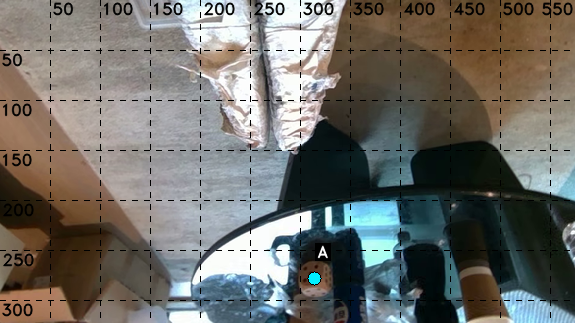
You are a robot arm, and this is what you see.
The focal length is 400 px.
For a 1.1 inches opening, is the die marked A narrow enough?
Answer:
no
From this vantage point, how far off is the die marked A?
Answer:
27.9 inches
